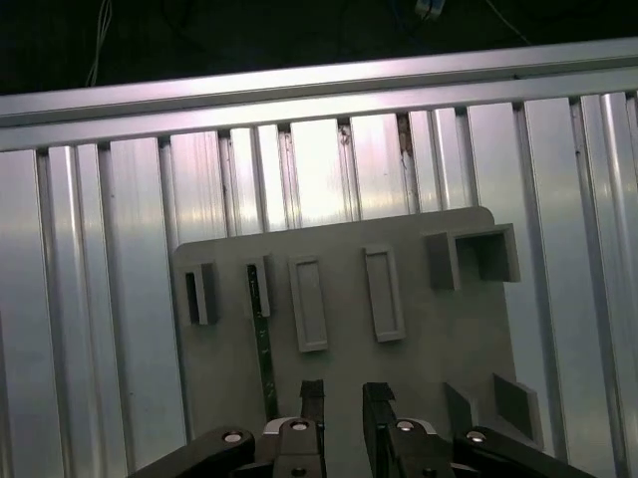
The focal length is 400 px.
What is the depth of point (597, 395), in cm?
25.9
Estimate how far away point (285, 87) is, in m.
0.260
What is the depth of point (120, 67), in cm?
105.5
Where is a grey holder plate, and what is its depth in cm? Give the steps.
Location: (353, 308)
Edges: (183, 370), (508, 330)
Size in the image = √((508 - 183)² + (370 - 330)²) = 327 px
Actual size ≈ 20.7 cm
Distance = focal length · actual size / size in the image = 400 · 20.7 / 327 = 25.3 cm
